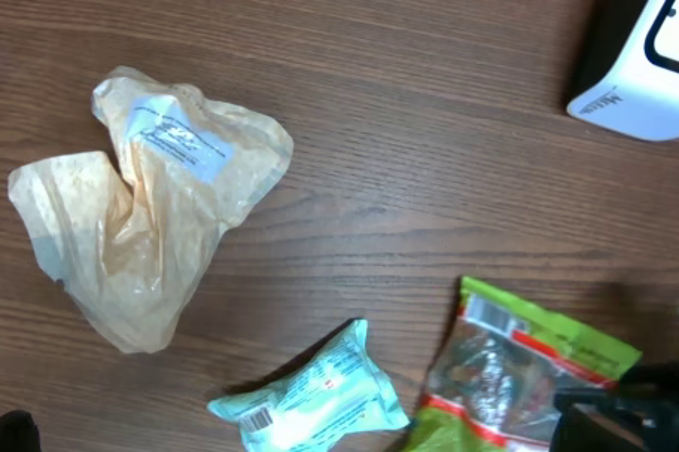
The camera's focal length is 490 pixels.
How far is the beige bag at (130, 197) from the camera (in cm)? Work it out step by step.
True span ≈ 15.9 cm
Edges: (68, 290), (202, 93)
Span in pixels = sqrt((202 - 68)^2 + (290 - 93)^2) = 238 px
Distance = focal length * true span / span in pixels = 490 * 15.9 / 238 = 32.7 cm
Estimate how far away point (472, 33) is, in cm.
37.1
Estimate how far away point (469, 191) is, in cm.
37.8
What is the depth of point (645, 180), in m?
0.39
